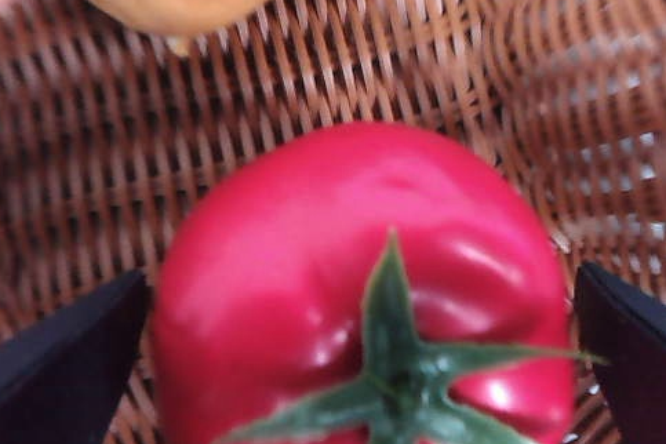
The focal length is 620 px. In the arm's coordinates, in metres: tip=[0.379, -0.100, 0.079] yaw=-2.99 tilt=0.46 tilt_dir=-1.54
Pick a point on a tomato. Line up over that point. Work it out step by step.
Tomato: pixel (355, 299)
Where the gripper would land: (368, 283)
Offset right in the picture: about -0.004 m
Offset up in the picture: about 0.002 m
Picture right, in the arm's axes = (cos(yaw), sin(yaw)) = (cos(-2.99), sin(-2.99)) = (-0.989, -0.151)
Picture up, in the arm's axes = (-sin(yaw), cos(yaw)) = (0.151, -0.989)
Move = offset right * picture right + offset up * picture up = -0.004 * (-0.989, -0.151) + 0.002 * (0.151, -0.989) = (0.004, -0.001) m
New position = tip + move = (0.379, -0.100) + (0.004, -0.001) = (0.383, -0.101) m
Distance to move = sqrt(0.004^2 + (-0.001)^2) = 0.004 m
Lined up already (within 0.02 m)? 0.004 < 0.02, so yes
